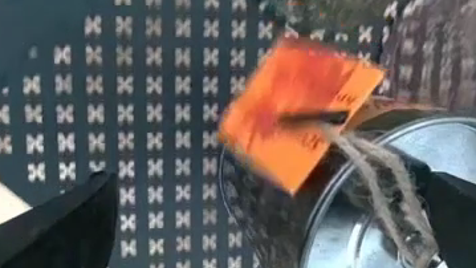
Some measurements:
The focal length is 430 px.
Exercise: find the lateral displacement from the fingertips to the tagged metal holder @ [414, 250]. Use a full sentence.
To line the gripper up with the tagged metal holder @ [414, 250], it needs to move 34 millimetres to the right.

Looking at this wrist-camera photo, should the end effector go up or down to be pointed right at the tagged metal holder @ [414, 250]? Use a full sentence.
As shown by the wrist cam, the gripper reaches the tagged metal holder @ [414, 250] in aim by moving down.

